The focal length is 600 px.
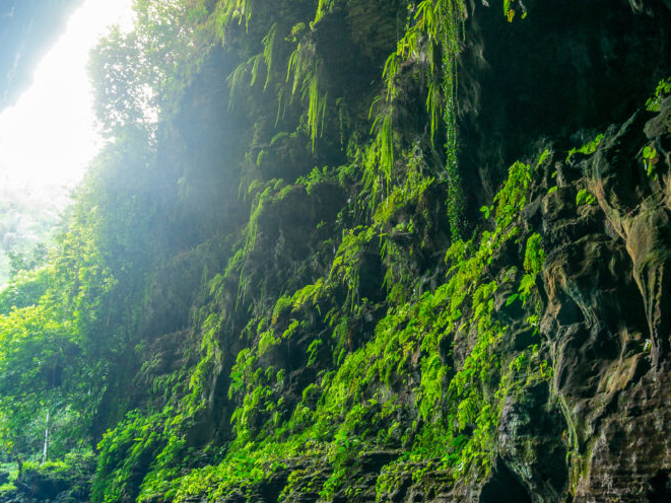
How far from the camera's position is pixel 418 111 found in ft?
39.0

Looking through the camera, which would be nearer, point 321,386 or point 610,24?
point 610,24

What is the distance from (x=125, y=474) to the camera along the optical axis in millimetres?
15769

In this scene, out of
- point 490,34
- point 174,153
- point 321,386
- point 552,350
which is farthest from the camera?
point 174,153

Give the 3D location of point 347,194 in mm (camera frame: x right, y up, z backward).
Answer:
(264, 1359, -14294)

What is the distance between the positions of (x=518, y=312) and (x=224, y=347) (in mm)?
8879

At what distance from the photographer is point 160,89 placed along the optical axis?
71.1 ft

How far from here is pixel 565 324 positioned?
706 centimetres

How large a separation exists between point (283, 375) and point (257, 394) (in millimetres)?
848

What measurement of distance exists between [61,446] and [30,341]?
395 centimetres

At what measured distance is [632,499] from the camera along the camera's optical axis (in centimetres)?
565

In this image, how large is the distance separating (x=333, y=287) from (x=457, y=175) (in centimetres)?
400

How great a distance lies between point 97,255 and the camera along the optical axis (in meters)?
21.1

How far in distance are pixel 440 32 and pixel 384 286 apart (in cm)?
480

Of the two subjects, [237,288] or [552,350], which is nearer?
[552,350]

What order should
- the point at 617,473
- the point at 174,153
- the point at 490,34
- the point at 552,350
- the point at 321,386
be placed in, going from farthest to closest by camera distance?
the point at 174,153 > the point at 321,386 > the point at 490,34 > the point at 552,350 > the point at 617,473

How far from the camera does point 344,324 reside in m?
12.4

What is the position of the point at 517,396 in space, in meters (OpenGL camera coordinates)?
(2.17, -1.74, -7.52)

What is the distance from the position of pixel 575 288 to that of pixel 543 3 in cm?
425

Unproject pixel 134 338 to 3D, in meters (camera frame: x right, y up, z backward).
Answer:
(-6.93, -2.98, -20.35)

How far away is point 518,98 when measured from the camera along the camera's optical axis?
942cm

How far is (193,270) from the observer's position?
63.8 feet
